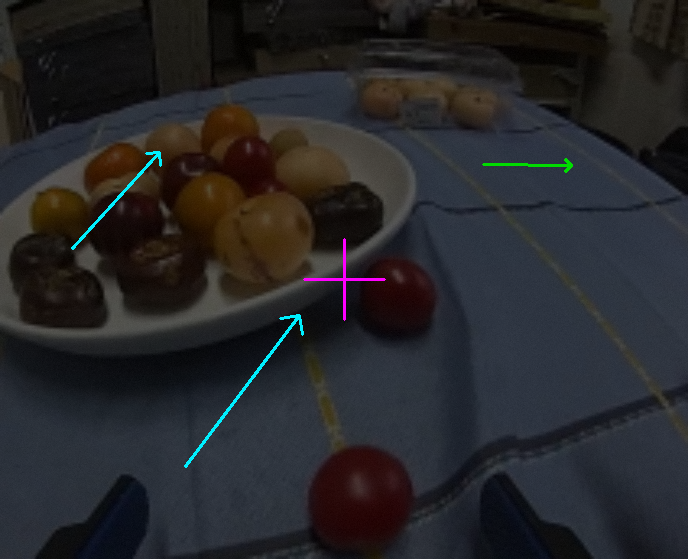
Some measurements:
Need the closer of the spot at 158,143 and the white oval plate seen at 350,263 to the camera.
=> the white oval plate seen at 350,263
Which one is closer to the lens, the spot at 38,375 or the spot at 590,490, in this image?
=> the spot at 590,490
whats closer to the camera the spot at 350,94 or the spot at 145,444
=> the spot at 145,444
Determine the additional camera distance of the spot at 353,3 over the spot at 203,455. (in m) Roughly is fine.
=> 1.04m
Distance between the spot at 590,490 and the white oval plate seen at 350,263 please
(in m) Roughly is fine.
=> 0.12m
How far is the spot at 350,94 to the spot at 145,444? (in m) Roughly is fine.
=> 0.47m
